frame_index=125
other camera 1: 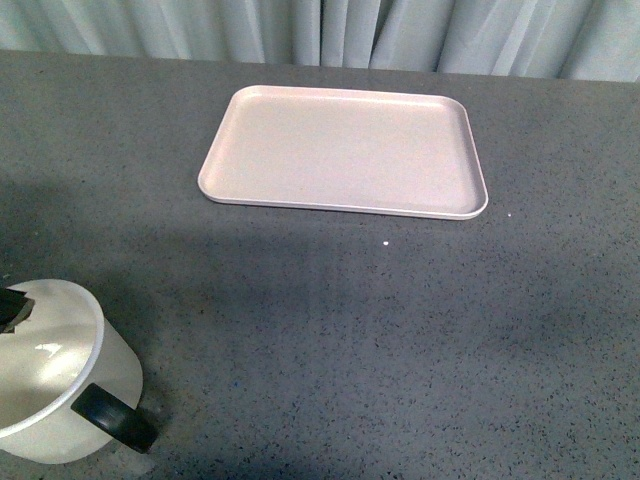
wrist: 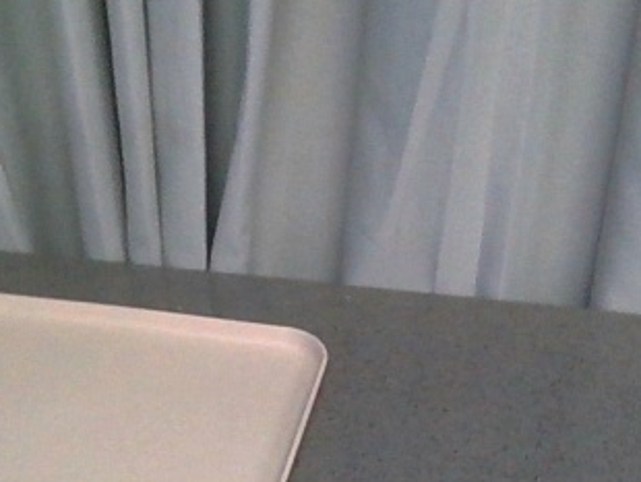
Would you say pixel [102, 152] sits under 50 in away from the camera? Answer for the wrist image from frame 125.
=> yes
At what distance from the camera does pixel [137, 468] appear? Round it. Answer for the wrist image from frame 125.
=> 18 in, roughly.
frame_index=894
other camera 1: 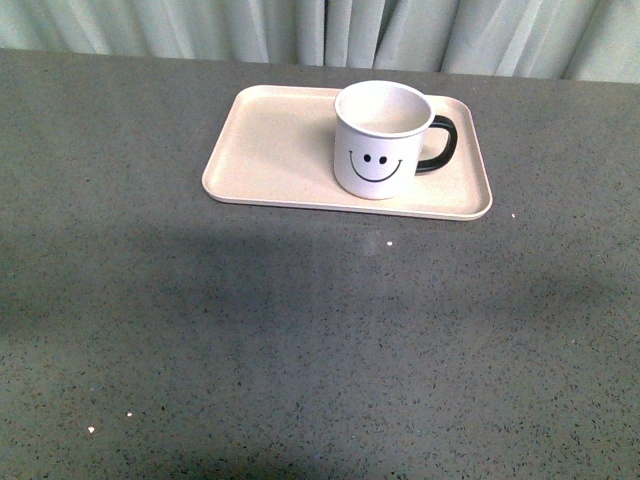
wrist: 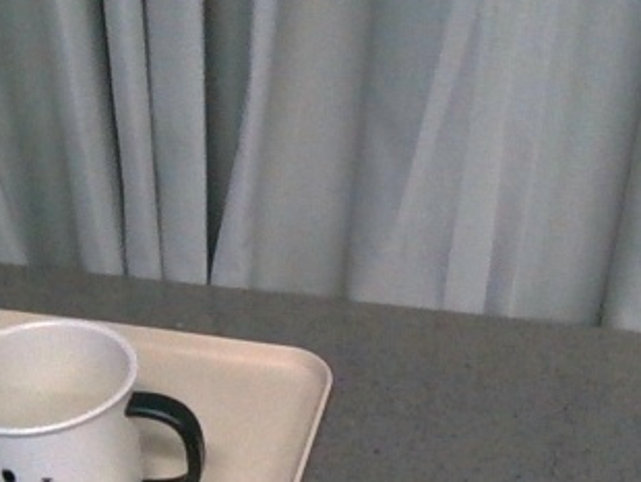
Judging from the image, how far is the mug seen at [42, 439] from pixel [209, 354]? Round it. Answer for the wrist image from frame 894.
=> ~9 in
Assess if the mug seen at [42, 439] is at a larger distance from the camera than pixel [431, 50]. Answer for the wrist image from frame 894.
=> no
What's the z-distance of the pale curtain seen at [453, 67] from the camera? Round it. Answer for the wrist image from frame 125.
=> Its depth is about 21 in.
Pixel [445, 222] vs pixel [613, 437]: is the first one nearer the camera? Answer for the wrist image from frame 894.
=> no
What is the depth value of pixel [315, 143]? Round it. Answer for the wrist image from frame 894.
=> 23 in, roughly.
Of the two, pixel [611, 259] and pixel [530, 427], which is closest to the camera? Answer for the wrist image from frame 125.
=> Pixel [530, 427] is closest.
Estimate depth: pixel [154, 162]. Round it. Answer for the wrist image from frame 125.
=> Estimated at 25 in.
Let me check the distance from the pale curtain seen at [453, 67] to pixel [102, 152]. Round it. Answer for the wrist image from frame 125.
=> approx 11 in
